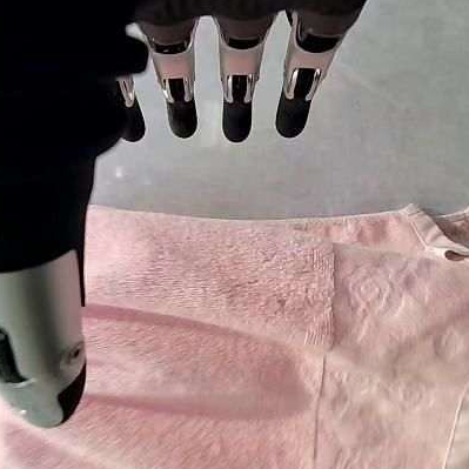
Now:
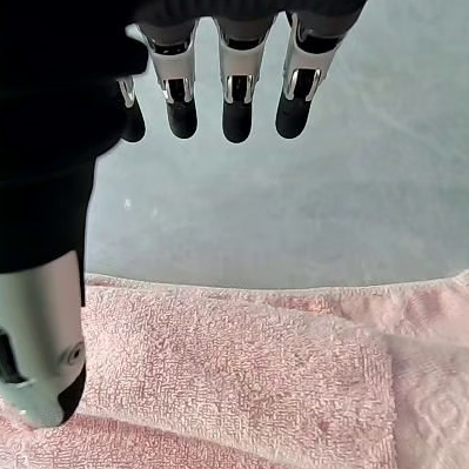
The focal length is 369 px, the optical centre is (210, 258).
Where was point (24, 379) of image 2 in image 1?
on the gripper
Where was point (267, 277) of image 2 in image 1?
[248, 210]
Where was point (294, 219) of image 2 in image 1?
[272, 160]
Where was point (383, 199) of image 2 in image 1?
[346, 144]
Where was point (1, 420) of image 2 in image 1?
hidden
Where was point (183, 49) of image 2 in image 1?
on the gripper
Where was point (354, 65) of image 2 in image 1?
hidden
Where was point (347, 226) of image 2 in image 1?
[316, 167]
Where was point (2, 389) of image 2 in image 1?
on the gripper
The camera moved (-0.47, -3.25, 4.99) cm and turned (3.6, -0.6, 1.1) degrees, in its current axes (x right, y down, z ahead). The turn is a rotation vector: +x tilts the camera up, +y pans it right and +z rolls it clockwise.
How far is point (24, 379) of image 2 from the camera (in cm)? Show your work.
Same point in image 1: it moves with the camera, so can't triangulate
Depth by eye ≈ 7.5 cm
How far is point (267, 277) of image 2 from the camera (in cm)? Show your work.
Same point in image 1: (248, 210)
Lens distortion: small
Without the rotation = (248, 210) rotated by (-3.6, 0.6, -1.1) degrees = (251, 233)
Disparity in y = 233 - 277 = -44 px
Pixels from centre = 233 - 258 = -25 px
Depth = (focal length · move down - pixels from centre · move ahead) / disparity = (369 · (-3.25) - (-25) · 4.99) / (-44) = (-1199.25 - (-124.75)) / (-44) = -1074.5 / (-44) = 24.4 cm
